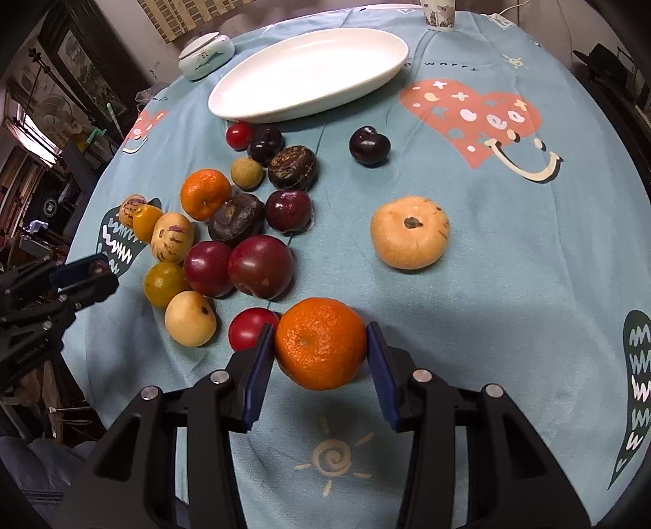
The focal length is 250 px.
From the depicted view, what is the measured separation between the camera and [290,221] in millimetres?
163

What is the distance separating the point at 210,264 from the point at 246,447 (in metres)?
0.123

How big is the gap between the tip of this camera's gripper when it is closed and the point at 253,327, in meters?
0.039

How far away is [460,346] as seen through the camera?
4.74 inches

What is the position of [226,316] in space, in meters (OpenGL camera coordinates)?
(-0.067, -0.035, -0.165)

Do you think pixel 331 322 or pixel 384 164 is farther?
pixel 384 164

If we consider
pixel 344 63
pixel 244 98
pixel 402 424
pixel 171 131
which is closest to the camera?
pixel 402 424

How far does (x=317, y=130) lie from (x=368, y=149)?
2.66 inches

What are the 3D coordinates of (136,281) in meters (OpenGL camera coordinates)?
(-0.194, -0.016, -0.208)

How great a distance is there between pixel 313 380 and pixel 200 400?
2.04 inches

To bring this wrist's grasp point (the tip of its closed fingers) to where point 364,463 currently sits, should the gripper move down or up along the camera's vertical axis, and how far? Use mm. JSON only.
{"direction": "down", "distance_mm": 76}

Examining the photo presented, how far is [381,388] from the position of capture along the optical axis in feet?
0.275

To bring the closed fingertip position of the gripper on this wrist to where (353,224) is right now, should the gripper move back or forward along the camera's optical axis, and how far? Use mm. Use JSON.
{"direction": "forward", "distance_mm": 38}

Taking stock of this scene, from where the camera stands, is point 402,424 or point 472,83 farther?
point 472,83

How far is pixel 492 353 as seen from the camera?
0.113m

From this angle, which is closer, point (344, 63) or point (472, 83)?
point (472, 83)

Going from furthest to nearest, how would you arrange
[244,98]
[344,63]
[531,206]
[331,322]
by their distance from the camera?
[244,98]
[344,63]
[531,206]
[331,322]

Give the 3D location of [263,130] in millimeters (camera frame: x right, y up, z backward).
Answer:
(-54, 124, -199)

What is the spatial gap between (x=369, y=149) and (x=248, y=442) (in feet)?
0.717

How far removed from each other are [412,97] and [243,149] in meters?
0.178

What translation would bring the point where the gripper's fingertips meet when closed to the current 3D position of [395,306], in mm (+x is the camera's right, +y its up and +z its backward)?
(42, 13, -11)

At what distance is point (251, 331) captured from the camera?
0.433ft

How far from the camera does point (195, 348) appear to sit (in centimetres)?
16.1

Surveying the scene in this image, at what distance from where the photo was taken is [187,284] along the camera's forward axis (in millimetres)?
170

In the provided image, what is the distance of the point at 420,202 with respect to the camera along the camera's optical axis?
13.0 centimetres

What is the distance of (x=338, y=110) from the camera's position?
211 mm

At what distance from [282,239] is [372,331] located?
99mm
